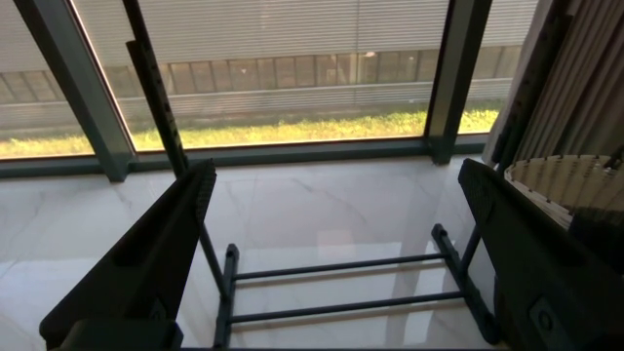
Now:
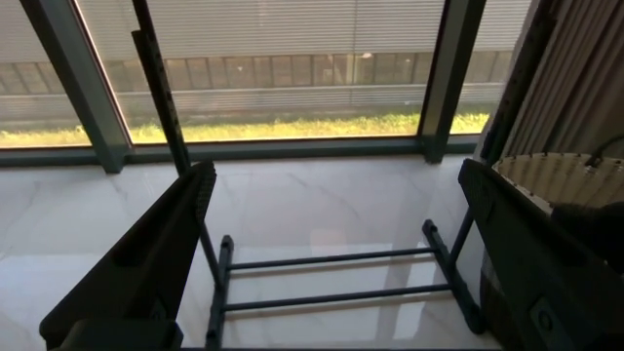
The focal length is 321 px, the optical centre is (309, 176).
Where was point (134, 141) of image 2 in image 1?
[137, 149]
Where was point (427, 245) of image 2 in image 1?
[437, 250]
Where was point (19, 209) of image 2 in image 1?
[24, 219]
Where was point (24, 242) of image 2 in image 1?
[29, 253]
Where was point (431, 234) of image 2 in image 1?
[441, 239]
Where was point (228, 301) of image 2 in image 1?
[234, 313]
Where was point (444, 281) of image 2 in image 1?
[455, 288]
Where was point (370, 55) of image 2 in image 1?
[373, 53]
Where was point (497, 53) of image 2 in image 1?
[504, 47]
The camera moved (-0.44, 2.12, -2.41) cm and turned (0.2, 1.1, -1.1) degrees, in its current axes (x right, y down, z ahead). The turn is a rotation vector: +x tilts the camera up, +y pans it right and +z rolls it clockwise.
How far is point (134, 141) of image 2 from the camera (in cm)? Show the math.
Match in image 1: (137, 149)
Lens distortion: small
With the camera's turn undone = (137, 149) rotated by (-0.2, -1.1, 1.1) degrees = (130, 146)
Disparity in y = 146 − 141 = 5 px, too small to triangulate
Depth by eye ≈ 134.8 cm
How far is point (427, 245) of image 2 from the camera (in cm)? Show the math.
Match in image 1: (437, 250)
Lens distortion: small
With the camera's turn undone = (437, 250) rotated by (-0.2, -1.1, 1.1) degrees = (429, 253)
Disparity in y = 253 − 245 = 8 px, too small to triangulate
Depth by eye ≈ 106.9 cm
